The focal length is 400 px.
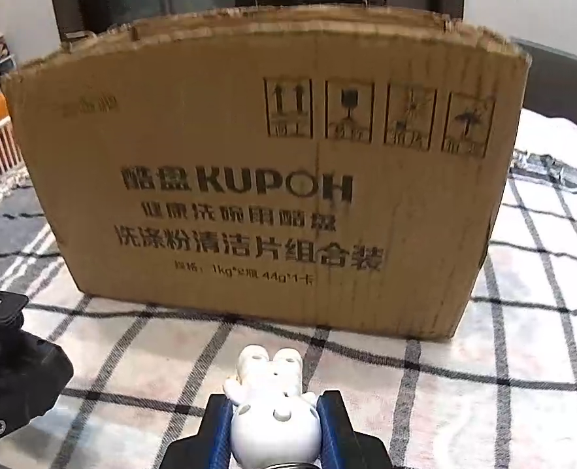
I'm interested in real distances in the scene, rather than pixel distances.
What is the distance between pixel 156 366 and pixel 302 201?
0.117 metres

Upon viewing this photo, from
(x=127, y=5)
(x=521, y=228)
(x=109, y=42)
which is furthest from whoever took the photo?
(x=127, y=5)

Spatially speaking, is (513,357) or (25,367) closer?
(25,367)

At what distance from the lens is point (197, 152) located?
15.8cm

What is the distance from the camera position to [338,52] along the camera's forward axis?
0.125 meters

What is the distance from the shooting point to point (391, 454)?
0.504 feet

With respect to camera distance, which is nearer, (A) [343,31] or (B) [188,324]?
(A) [343,31]

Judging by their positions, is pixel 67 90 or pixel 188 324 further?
pixel 188 324

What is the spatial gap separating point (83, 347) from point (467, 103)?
22.8 centimetres

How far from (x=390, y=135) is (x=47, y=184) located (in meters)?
0.168

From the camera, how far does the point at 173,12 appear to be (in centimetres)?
140.1

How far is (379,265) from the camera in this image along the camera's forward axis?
0.175 meters

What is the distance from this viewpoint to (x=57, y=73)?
14.4 centimetres

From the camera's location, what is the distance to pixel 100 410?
0.174 m

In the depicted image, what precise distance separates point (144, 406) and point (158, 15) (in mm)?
1649

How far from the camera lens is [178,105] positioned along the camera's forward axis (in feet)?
0.482

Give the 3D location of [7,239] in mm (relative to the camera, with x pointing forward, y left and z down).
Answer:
(307, 257, -6)

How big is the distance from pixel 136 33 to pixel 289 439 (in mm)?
290

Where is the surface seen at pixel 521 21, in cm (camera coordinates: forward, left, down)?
(106.4, -77.9, -75.8)

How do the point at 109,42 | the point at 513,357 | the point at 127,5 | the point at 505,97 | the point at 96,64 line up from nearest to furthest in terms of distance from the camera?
the point at 505,97
the point at 96,64
the point at 513,357
the point at 109,42
the point at 127,5

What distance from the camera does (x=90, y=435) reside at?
16.3 centimetres

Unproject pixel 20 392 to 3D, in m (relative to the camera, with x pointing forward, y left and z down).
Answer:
(0.107, 0.091, 0.050)

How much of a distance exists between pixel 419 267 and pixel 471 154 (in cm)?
5.8
